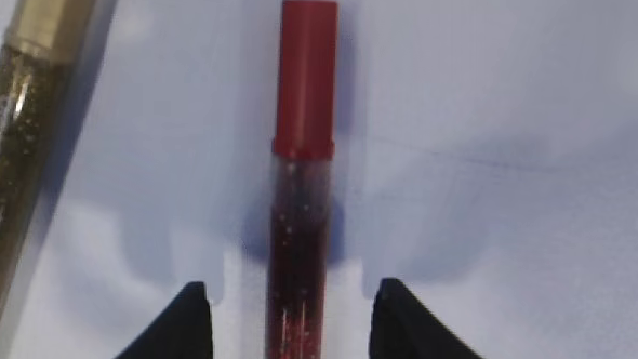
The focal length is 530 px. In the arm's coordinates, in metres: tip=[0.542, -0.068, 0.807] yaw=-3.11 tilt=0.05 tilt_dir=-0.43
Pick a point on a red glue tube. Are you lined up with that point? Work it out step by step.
Red glue tube: pixel (297, 302)
Spot straight below the gripper: (289, 291)
Error right in the picture ≈ 0.002 m
Error up in the picture ≈ -0.002 m
Picture right, in the arm's axes = (cos(yaw), sin(yaw)) = (cos(-3.11), sin(-3.11)) = (-1.000, -0.032)
Picture up, in the arm's axes = (-sin(yaw), cos(yaw)) = (0.032, -1.000)
Move = error right · picture right + error up · picture up = 0.002 · (-1.000, -0.032) + (-0.002) · (0.032, -1.000) = (-0.002, 0.002) m
Goal = tip + move = (0.542, -0.068) + (-0.002, 0.002) = (0.540, -0.066) m
Distance to move = √((-0.002)² + 0.002²) = 0.003 m
Lined up (within 0.02 m)? 0.003 < 0.02, so yes
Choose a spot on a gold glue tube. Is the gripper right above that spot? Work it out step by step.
Gold glue tube: pixel (5, 204)
Spot straight below the gripper: (289, 291)
Error right in the picture ≈ -0.062 m
Error up in the picture ≈ 0.021 m
Picture right, in the arm's axes = (cos(yaw), sin(yaw)) = (cos(-3.11), sin(-3.11)) = (-1.000, -0.032)
Picture up, in the arm's axes = (-sin(yaw), cos(yaw)) = (0.032, -1.000)
Move = error right · picture right + error up · picture up = -0.062 · (-1.000, -0.032) + 0.021 · (0.032, -1.000) = (0.063, -0.019) m
Goal = tip + move = (0.542, -0.068) + (0.063, -0.019) = (0.605, -0.087) m
Distance to move = √(0.063² + (-0.019)²) = 0.066 m
Lined up (within 0.02 m)? 0.066 ≥ 0.02, so no
